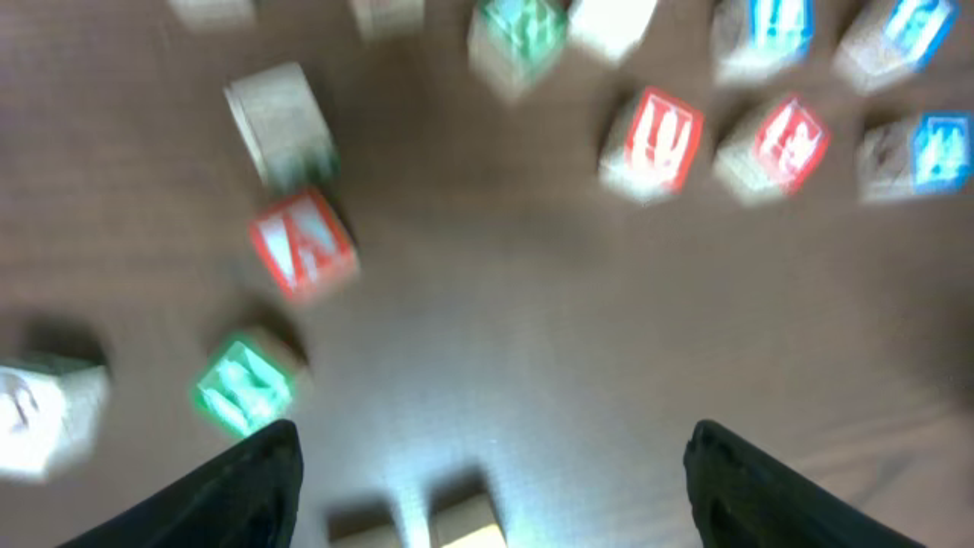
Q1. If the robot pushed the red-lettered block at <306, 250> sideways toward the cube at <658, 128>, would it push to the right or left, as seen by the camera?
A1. right

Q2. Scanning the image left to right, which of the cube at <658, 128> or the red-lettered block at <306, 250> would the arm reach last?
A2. the cube

